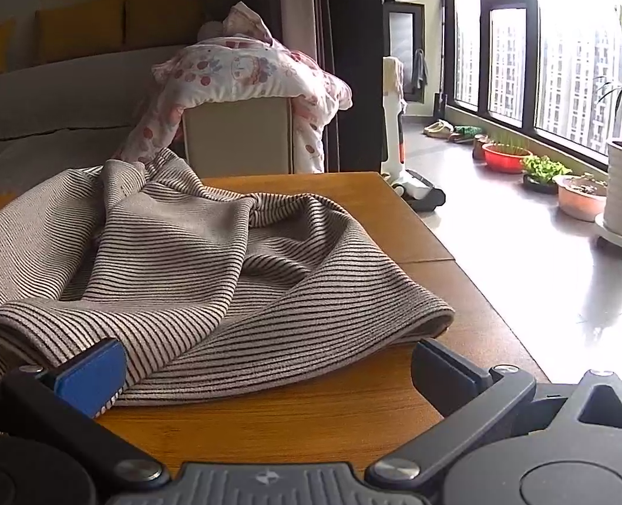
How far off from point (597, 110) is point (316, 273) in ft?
8.47

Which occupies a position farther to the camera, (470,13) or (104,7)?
(470,13)

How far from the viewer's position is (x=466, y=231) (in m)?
1.76

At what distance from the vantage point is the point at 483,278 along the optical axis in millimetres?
1431

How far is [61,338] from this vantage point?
0.17 meters

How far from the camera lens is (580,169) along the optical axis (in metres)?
2.14

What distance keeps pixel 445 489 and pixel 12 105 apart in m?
1.86

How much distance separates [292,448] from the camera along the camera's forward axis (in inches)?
7.56

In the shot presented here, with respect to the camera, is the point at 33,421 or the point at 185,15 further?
the point at 185,15

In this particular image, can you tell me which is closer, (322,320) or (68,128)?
(322,320)

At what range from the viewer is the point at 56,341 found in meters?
0.16

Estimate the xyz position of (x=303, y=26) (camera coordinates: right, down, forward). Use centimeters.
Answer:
(-1.0, -63.9, 112.9)

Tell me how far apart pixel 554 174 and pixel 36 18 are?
8.760 ft

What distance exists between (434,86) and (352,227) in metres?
4.08

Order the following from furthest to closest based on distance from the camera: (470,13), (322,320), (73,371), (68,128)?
(470,13) → (68,128) → (322,320) → (73,371)

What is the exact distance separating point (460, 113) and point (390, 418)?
3.82 m

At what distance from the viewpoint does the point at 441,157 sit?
112.25 inches

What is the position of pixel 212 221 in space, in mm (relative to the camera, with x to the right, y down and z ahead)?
(-83, -26, 365)

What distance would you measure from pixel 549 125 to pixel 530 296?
1.83 metres

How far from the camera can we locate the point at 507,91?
298.9 cm

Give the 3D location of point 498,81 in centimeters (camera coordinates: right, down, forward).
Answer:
(151.9, -132.7, 306.0)

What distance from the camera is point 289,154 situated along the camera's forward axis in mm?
970

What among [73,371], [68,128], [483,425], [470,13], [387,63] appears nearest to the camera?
[483,425]
